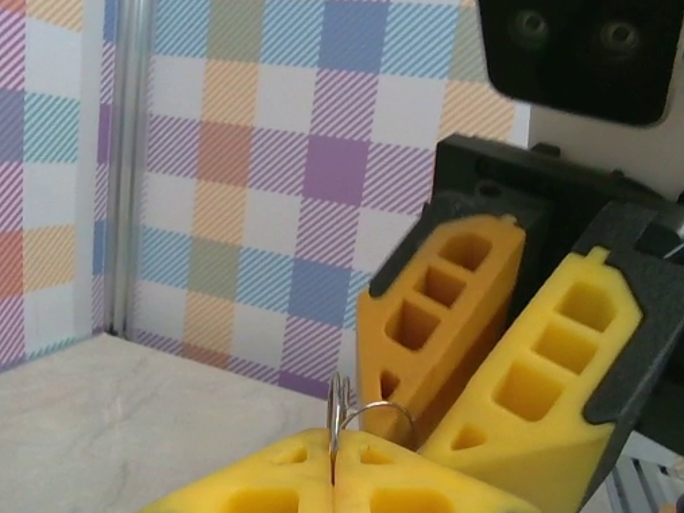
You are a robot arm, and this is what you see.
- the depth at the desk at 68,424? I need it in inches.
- ~22 in
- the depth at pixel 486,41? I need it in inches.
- ~5 in
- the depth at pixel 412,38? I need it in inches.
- ~27 in
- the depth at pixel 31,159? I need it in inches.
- ~27 in
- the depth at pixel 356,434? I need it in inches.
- ~3 in
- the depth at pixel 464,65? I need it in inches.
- ~26 in
